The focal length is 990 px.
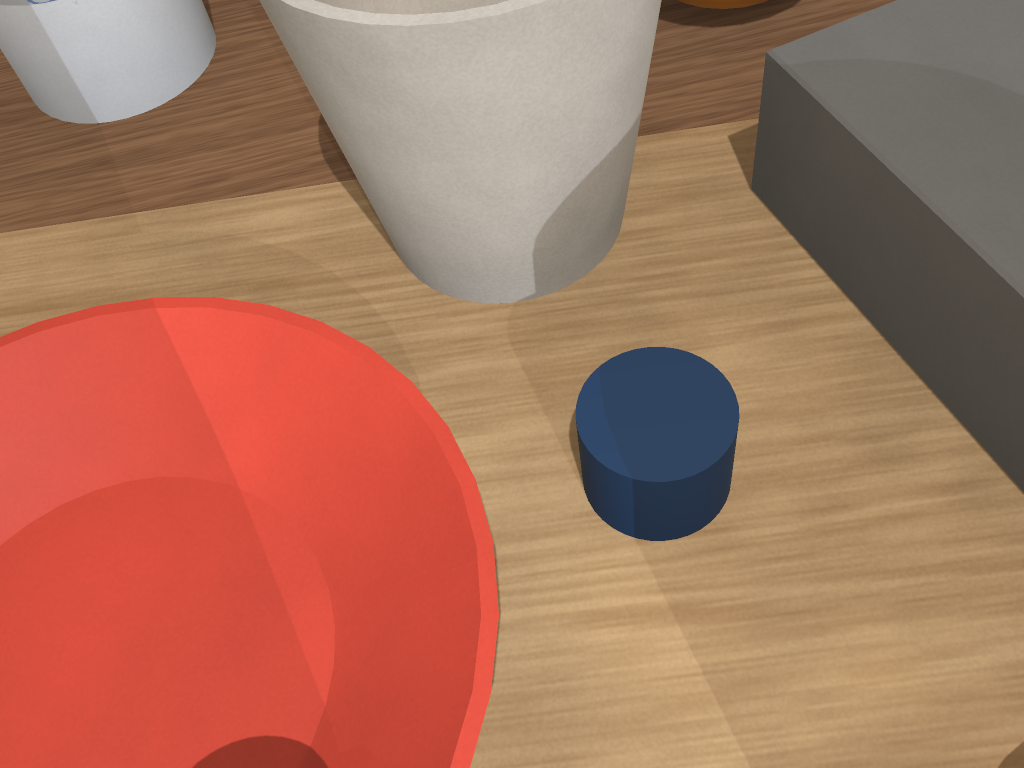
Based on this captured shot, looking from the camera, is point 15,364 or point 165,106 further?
point 165,106

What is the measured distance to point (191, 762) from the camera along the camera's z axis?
0.582 ft

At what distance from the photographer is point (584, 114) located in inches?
7.45

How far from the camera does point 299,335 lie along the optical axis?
0.207 meters

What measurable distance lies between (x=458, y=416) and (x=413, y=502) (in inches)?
1.41

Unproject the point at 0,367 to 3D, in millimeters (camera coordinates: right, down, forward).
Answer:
(-110, -4, 214)

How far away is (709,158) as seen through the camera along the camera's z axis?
0.844 feet

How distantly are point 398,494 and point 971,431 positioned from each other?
0.116m

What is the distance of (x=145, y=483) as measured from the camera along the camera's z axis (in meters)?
0.214

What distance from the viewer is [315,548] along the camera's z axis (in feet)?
0.654

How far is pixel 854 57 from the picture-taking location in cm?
21.0

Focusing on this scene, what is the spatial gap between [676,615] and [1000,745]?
58 millimetres

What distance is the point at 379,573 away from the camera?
0.188m

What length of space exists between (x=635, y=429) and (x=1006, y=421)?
7.1 cm

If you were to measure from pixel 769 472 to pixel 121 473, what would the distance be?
0.138 meters

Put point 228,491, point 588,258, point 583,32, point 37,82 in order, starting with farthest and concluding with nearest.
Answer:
point 37,82 > point 588,258 > point 228,491 > point 583,32

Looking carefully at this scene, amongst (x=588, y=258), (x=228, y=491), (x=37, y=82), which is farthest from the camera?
(x=37, y=82)

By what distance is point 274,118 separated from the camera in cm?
28.8

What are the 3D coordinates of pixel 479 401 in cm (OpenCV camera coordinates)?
(-0.7, 0.4, 22.1)

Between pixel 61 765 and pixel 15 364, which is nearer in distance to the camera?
pixel 61 765

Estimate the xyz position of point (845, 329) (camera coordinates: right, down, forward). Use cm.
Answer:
(7.4, -1.2, 22.1)

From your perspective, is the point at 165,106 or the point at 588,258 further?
the point at 165,106

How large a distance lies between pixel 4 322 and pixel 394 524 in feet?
0.429
